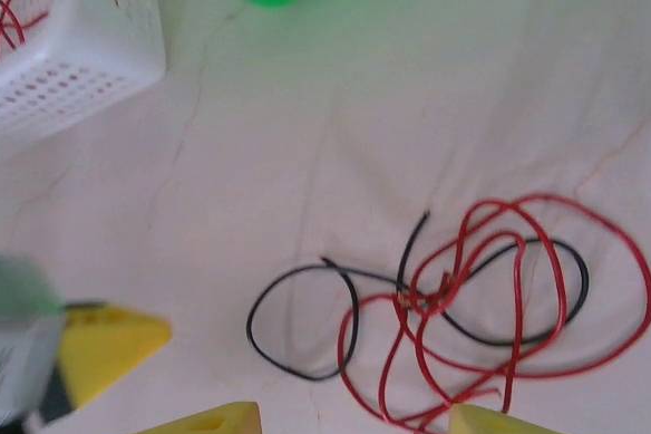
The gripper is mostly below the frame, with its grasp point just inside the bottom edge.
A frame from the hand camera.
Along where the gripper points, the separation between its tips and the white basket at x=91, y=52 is 207 millimeters.
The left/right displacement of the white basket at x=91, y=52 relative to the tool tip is 151 millimeters left.
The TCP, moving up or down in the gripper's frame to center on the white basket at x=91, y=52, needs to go 70 millimeters up.
